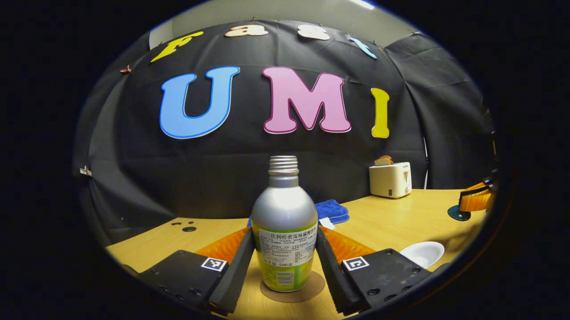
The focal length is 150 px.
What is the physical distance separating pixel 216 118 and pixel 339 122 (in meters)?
0.444

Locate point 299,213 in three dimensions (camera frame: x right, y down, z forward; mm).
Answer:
(11, 43, 100)

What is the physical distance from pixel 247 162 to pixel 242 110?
19.3 cm

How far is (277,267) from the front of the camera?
96 millimetres

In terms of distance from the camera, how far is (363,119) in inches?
21.57

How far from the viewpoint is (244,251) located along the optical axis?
0.087 metres

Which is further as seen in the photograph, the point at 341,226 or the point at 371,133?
the point at 371,133

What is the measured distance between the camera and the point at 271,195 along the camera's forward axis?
10.9 centimetres

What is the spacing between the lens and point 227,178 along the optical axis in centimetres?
43.3

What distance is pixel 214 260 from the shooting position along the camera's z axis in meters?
0.061

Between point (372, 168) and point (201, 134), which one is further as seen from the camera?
point (372, 168)

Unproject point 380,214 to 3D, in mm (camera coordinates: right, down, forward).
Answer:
(315, 193, 362)

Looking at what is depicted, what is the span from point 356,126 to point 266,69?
0.451 meters

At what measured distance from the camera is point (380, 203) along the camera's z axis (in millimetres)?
472

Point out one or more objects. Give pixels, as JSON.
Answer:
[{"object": "round brown coaster", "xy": [307, 291]}, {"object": "white teacup", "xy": [422, 253]}, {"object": "silver water bottle", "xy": [285, 225]}]

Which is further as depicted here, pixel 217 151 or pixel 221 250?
pixel 217 151

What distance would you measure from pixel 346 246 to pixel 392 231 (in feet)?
0.919

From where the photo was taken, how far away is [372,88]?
1.779 feet
